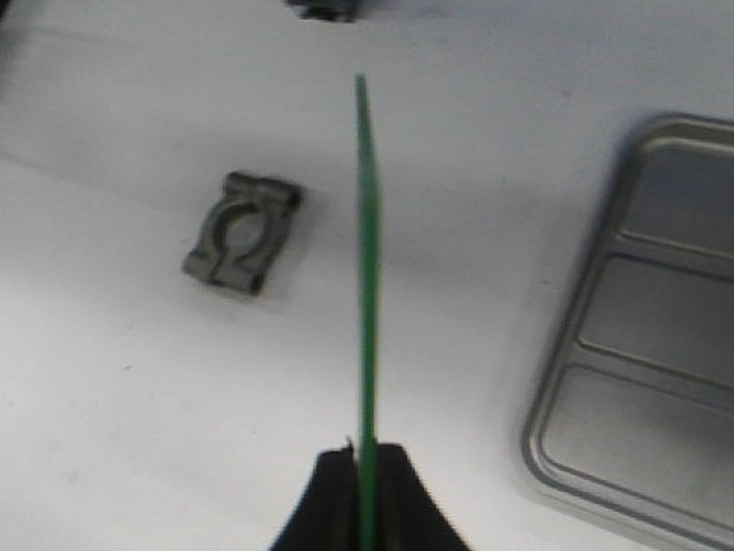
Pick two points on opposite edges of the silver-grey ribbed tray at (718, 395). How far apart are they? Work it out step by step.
Physical span ≈ 14.7 cm
Edge pixels: (680, 114), (680, 536)
Span in the image = 536 − 114 = 422 px
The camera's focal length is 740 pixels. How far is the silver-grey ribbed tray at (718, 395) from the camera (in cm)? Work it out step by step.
Distance = focal length × physical span / span in the image = 740 × 14.7 / 422 = 25.8 cm
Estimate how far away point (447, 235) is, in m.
0.307
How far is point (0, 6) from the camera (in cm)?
46.6
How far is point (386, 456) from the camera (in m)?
0.109
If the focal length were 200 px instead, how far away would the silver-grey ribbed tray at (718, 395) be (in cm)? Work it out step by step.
Distance = focal length × physical span / span in the image = 200 × 14.7 / 422 = 7.0 cm
